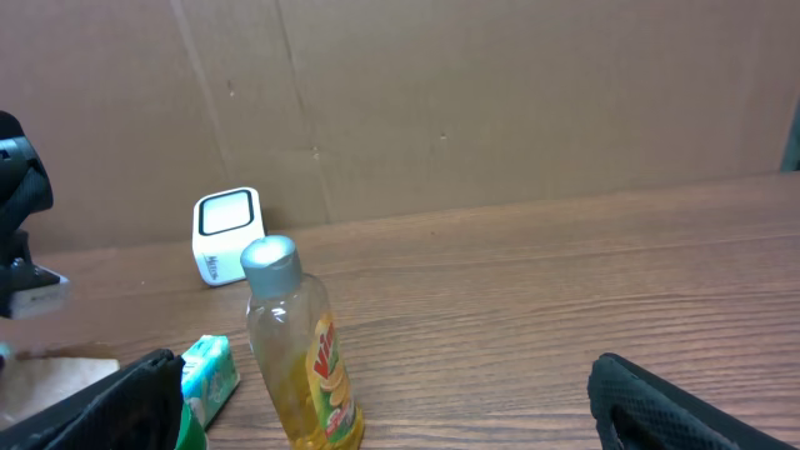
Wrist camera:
How far are the pincers' tips from the yellow bottle? (in centimeters)
14.7 cm
Operator question: how far should I jog the arm left/right and up/down to center on the teal packet? (in centimeters)
left 15.0 cm; down 17.5 cm
Tell me the along-axis distance from the gripper's tips to the teal packet. (in centimeters)
16.7 cm
